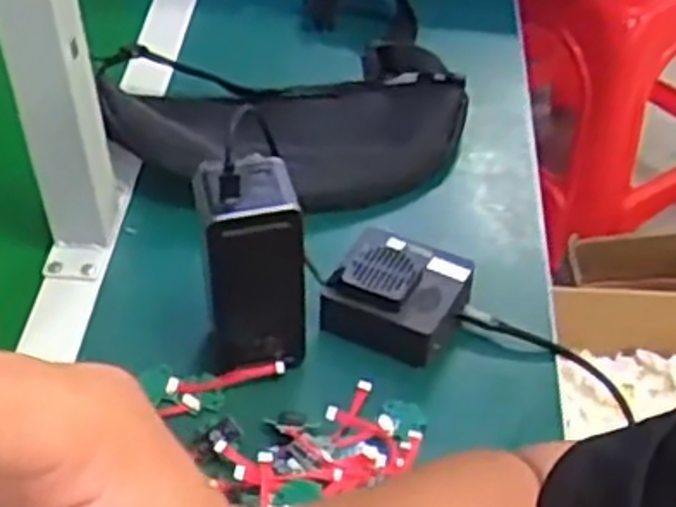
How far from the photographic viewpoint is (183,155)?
0.72 metres

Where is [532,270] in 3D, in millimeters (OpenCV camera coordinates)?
(130, 12, 694)

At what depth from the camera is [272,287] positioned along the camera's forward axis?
569 millimetres

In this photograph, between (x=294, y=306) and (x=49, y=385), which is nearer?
(x=49, y=385)

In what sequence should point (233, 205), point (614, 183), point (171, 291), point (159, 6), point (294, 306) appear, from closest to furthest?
point (233, 205) → point (294, 306) → point (171, 291) → point (159, 6) → point (614, 183)

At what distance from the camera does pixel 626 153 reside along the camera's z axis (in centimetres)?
151.5

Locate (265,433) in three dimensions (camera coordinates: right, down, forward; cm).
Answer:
(-4.1, 10.3, 57.5)

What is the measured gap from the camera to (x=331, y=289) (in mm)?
620

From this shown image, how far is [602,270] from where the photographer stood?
132.1cm

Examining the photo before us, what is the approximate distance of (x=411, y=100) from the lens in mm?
775

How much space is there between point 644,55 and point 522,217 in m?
0.74

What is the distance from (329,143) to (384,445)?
264 mm

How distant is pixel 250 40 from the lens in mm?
898

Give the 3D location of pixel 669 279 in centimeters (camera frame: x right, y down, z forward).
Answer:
(42.9, 3.4, 135.3)

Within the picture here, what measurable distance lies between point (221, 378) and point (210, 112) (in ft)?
0.88

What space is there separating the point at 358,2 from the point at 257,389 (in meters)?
0.44

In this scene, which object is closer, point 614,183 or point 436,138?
point 436,138

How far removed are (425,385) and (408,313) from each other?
0.04m

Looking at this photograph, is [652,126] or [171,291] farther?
[652,126]

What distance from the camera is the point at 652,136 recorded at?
1.61 m

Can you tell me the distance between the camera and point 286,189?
540mm

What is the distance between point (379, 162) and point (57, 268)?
0.797 ft

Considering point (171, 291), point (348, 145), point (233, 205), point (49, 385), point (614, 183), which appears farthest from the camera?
point (614, 183)
